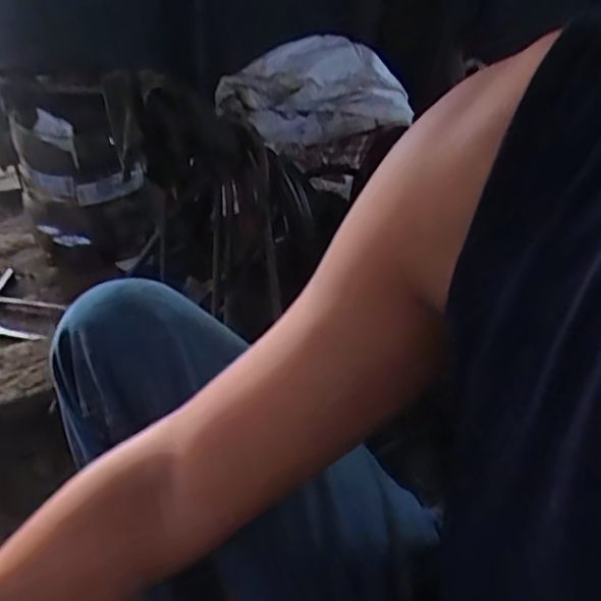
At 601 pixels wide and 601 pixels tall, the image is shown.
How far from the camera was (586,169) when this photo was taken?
8.75 inches

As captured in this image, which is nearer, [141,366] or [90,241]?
[141,366]

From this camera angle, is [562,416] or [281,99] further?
[281,99]

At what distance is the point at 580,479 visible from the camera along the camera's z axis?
0.227 meters

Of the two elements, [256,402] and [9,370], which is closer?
[256,402]

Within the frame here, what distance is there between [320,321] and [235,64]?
141.3cm

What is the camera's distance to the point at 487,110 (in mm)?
253

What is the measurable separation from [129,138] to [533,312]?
0.584 m

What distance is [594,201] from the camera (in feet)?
0.716

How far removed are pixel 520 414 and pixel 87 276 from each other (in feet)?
3.441

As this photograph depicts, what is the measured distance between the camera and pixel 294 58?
44.82 inches

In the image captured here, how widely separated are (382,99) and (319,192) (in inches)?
9.37

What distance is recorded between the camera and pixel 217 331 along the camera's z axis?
0.464 m

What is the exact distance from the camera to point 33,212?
1.095 meters

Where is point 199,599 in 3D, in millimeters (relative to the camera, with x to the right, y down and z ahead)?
(-86, 253, 514)

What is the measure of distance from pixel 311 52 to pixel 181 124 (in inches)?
17.83

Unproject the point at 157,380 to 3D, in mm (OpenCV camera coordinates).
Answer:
(-105, 59, 446)

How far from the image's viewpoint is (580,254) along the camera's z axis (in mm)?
220

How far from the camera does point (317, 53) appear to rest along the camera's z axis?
3.612ft

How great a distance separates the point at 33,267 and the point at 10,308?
0.139 metres

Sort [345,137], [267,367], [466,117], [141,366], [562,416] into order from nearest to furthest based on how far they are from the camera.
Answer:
[562,416] < [466,117] < [267,367] < [141,366] < [345,137]

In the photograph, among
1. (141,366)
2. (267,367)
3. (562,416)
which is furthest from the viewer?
(141,366)

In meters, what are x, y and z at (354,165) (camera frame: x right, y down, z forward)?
(0.110, -0.273, 1.227)
